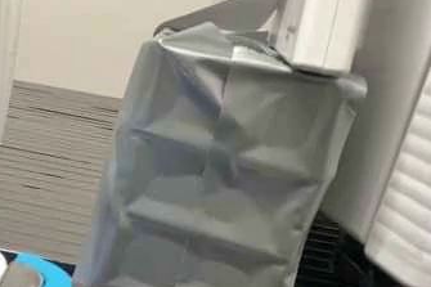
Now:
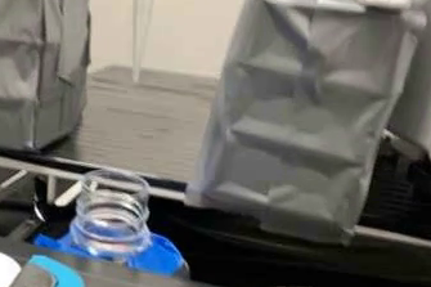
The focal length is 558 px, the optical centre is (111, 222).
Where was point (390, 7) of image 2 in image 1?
[324, 72]
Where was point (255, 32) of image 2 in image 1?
[153, 91]
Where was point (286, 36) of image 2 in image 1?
[193, 99]
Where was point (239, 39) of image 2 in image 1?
[134, 98]
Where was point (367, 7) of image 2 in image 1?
[295, 69]
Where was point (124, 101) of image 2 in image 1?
[11, 131]
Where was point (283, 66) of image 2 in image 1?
[190, 136]
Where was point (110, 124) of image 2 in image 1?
out of view
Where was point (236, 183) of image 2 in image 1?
[132, 277]
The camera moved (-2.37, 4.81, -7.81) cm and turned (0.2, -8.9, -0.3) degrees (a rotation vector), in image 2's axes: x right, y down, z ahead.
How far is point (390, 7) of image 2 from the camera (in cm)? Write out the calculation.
Same point in image 1: (324, 72)
Lens distortion: too large to triangulate
Estimated depth ≈ 26.4 cm
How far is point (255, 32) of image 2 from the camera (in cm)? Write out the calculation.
Same point in image 1: (153, 91)
Lens distortion: small
With the camera's turn undone = (153, 91) rotated by (-0.2, 8.9, 0.3) degrees = (243, 90)
Shift in y = 90 − 32 = 58 px
Pixels from centre = 90 − 222 = -132 px
Depth = (focal length × move down − pixels from centre × move ahead) / shift = (558 × 4.81 − (-132) × (-7.81)) / 58 = (2683.98 − 1030.92) / 58 = 1653.06 / 58 = 28.5 cm
